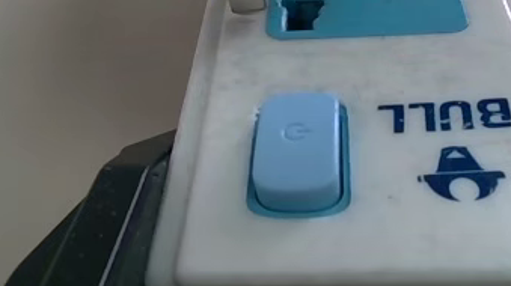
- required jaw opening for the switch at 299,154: 1 cm.
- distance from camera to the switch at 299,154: 7 cm.
